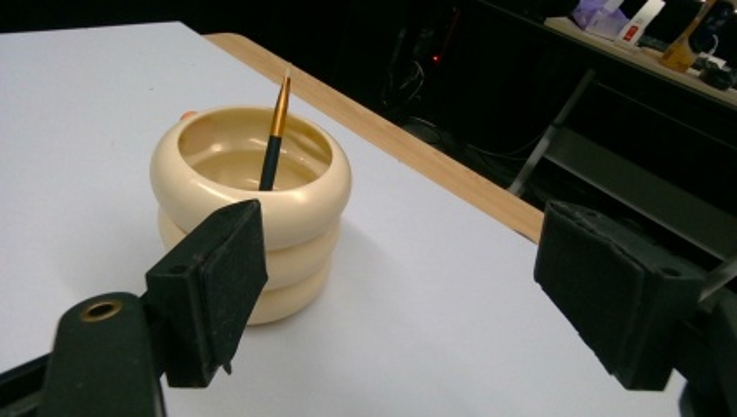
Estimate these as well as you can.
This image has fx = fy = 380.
**Question:** Find a slim black paintbrush and give the pixel.
**Answer:** (x=277, y=132)

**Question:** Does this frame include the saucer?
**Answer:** Nope.

**Question:** Camera-to-point at (x=35, y=308) range? Reply in plain English.
**Answer:** The camera is 207 mm from the point at (x=35, y=308).

